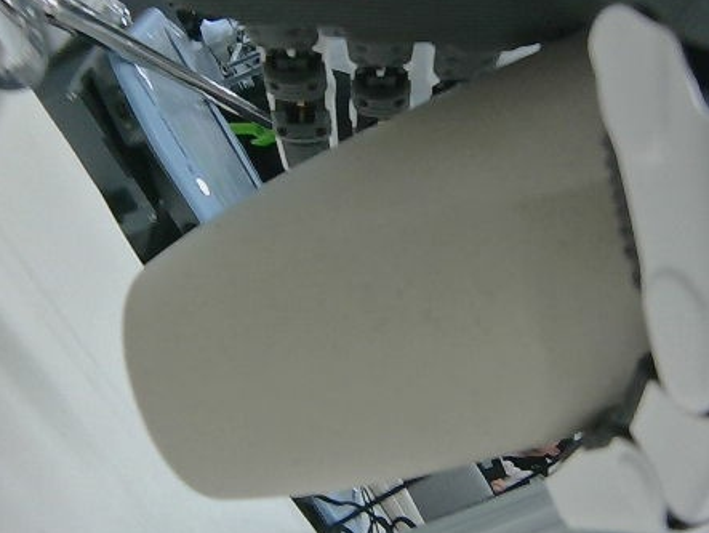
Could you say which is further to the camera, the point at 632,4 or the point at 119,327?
the point at 119,327

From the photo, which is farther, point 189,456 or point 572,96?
point 189,456

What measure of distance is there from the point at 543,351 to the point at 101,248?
0.375m

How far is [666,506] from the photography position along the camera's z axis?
9.6 centimetres

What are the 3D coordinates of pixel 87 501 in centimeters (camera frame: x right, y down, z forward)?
(-11.6, 10.2, 33.1)

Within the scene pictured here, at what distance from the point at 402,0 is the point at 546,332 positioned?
0.157ft

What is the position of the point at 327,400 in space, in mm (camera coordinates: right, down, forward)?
(-4, 21, 116)

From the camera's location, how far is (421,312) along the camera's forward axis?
10.6cm

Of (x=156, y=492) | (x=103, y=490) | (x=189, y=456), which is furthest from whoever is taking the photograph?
(x=156, y=492)

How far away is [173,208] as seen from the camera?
23.77 inches

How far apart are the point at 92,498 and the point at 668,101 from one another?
1.067 ft

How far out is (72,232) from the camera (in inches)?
16.06

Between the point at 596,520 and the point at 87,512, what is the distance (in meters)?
0.272

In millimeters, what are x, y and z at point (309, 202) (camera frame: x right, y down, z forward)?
(-7, -10, 116)

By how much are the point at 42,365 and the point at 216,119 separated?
0.470 m

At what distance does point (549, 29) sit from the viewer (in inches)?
3.78

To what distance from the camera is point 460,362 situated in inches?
4.17

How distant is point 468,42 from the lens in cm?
9.9

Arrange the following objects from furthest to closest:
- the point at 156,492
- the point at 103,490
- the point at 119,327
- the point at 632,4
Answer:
the point at 119,327 > the point at 156,492 > the point at 103,490 > the point at 632,4

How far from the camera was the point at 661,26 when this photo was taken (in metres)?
0.069

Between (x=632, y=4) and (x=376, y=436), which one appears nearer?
(x=632, y=4)

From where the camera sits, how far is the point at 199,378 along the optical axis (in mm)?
125

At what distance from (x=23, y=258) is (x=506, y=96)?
1.002 ft
